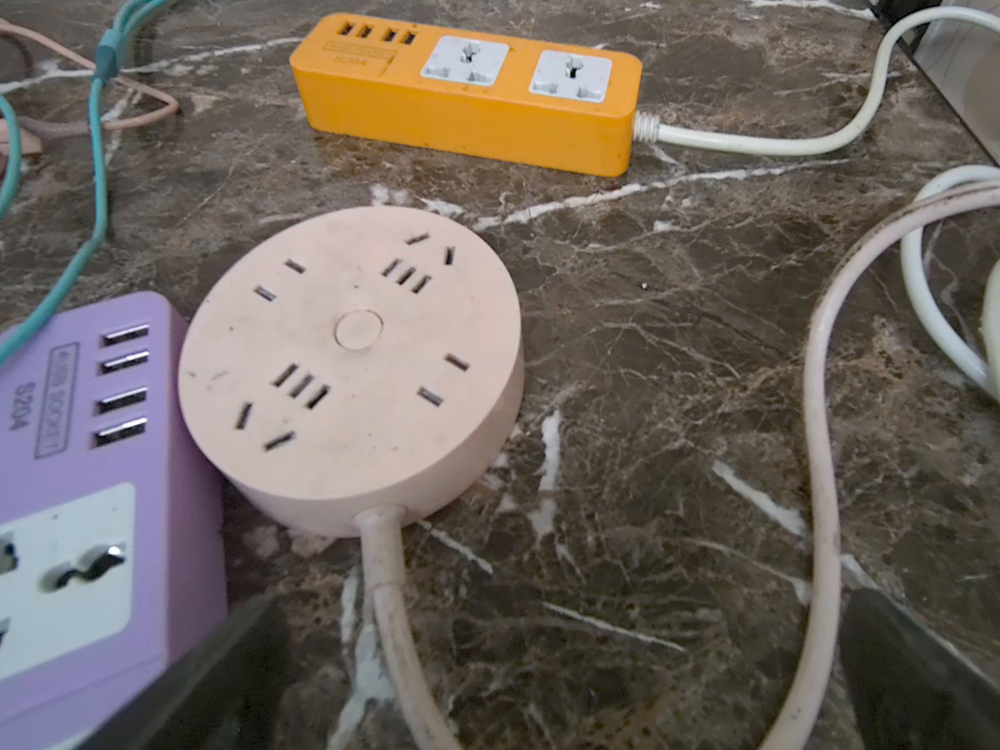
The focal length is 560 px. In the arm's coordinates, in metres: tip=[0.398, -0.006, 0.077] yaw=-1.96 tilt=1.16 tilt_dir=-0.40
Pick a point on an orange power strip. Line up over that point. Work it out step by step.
Orange power strip: at (466, 89)
Spot straight below the gripper: (551, 683)
Gap right in the picture ~ -0.040 m
Gap up in the picture ~ 0.205 m
Picture right, in the arm's axes = (cos(yaw), sin(yaw)) = (cos(-1.96), sin(-1.96)) = (-0.379, -0.925)
Picture up, in the arm's axes = (-sin(yaw), cos(yaw)) = (0.925, -0.379)
Move = gap right * picture right + gap up * picture up = -0.040 * (-0.379, -0.925) + 0.205 * (0.925, -0.379) = (0.205, -0.041) m
Target = tip + move = (0.398, -0.006) + (0.205, -0.041) = (0.603, -0.047) m
Distance to move = sqrt(0.205**2 + (-0.041)**2) = 0.209 m
Lined up already (within 0.02 m)? 0.209 >= 0.02, so no
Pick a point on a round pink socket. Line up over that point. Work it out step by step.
Round pink socket: at (349, 363)
Spot straight below the gripper: (551, 683)
Gap right in the picture ~ -0.062 m
Gap up in the picture ~ 0.073 m
Picture right, in the arm's axes = (cos(yaw), sin(yaw)) = (cos(-1.96), sin(-1.96)) = (-0.379, -0.925)
Picture up, in the arm's axes = (-sin(yaw), cos(yaw)) = (0.925, -0.379)
Move = gap right * picture right + gap up * picture up = -0.062 * (-0.379, -0.925) + 0.073 * (0.925, -0.379) = (0.091, 0.030) m
Target = tip + move = (0.398, -0.006) + (0.091, 0.030) = (0.489, 0.024) m
Distance to move = sqrt(0.091**2 + 0.030**2) = 0.096 m
Lined up already (within 0.02 m)? 0.096 >= 0.02, so no
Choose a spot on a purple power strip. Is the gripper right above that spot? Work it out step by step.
Purple power strip: at (59, 544)
Spot straight below the gripper: (551, 683)
Gap right in the picture ~ -0.120 m
Gap up in the picture ~ 0.023 m
Picture right, in the arm's axes = (cos(yaw), sin(yaw)) = (cos(-1.96), sin(-1.96)) = (-0.379, -0.925)
Picture up, in the arm's axes = (-sin(yaw), cos(yaw)) = (0.925, -0.379)
Move = gap right * picture right + gap up * picture up = -0.120 * (-0.379, -0.925) + 0.023 * (0.925, -0.379) = (0.067, 0.102) m
Target = tip + move = (0.398, -0.006) + (0.067, 0.102) = (0.465, 0.096) m
Distance to move = sqrt(0.067**2 + 0.102**2) = 0.122 m
Lined up (within 0.02 m)? 0.122 >= 0.02, so no
